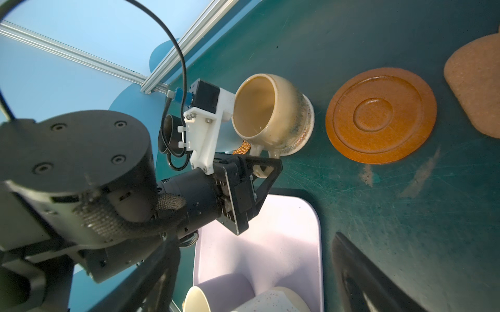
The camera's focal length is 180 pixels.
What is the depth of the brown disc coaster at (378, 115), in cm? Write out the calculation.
Physical size ~ 10.9 cm
Edges: (381, 68), (381, 163)
Size in pixels = 163 - 68 = 95 px
Distance = focal length * physical size / size in pixels = 180 * 10.9 / 95 = 20.7 cm
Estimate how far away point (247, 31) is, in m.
0.441
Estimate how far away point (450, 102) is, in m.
0.173
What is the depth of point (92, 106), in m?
0.685
